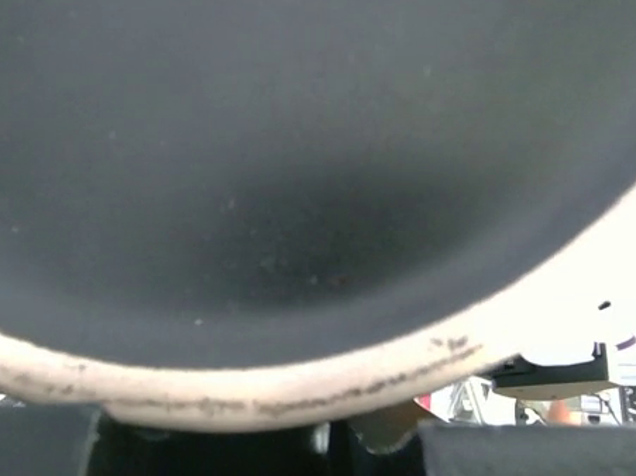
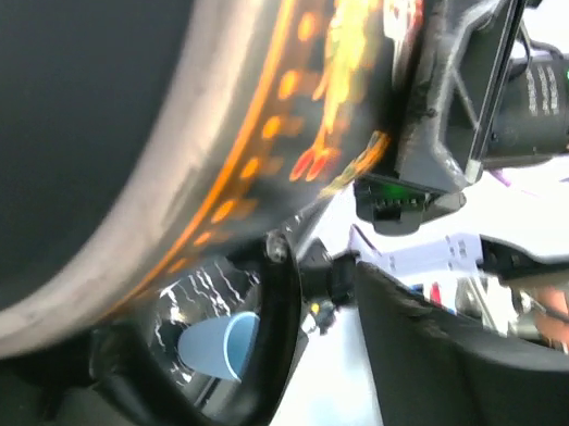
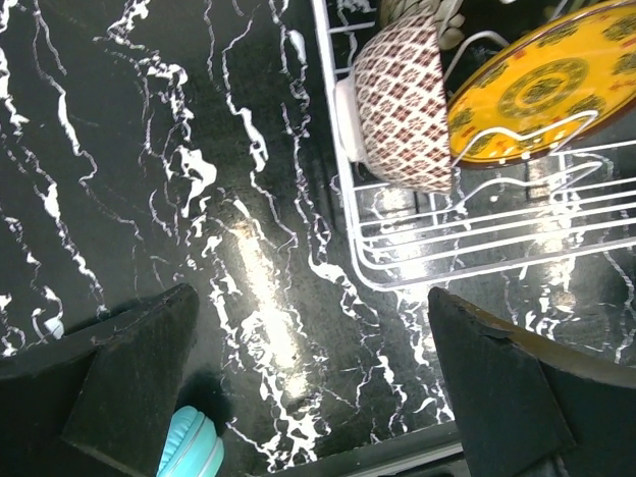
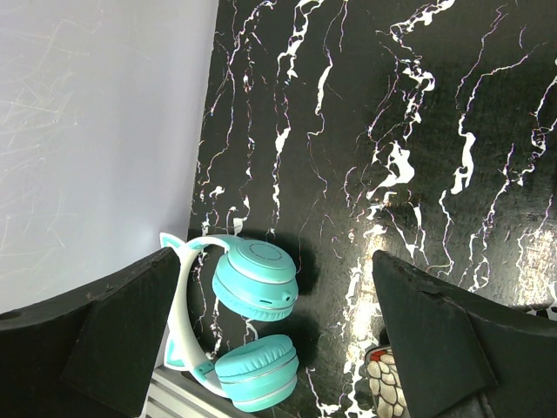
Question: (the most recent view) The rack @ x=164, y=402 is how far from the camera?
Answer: Roughly 47.1 centimeters from the viewpoint.

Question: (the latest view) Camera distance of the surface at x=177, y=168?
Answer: Somewhere near 42.3 centimeters.

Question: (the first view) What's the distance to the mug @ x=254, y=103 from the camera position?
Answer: Approximately 6.2 centimeters.

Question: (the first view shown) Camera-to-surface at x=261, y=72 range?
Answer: I'd say 6.2 centimeters.

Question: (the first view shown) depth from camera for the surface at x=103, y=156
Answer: Roughly 6.3 centimeters from the viewpoint.

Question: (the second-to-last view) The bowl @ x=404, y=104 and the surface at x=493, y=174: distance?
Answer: Just about 17.4 centimeters.

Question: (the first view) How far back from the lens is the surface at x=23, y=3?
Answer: Depth: 6.1 centimeters.

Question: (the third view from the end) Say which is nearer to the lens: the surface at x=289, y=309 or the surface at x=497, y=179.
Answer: The surface at x=289, y=309 is closer to the camera.

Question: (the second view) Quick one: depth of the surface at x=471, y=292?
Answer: I'd say 146.7 centimeters.

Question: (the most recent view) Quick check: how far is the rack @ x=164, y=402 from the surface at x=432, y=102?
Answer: That's roughly 50.1 centimeters.

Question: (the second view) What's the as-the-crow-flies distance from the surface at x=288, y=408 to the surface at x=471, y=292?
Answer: Around 101.0 centimeters, point to point.

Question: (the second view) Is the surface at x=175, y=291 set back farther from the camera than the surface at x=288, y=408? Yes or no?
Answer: No.

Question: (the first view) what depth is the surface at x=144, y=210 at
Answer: Close to 6.3 centimeters.

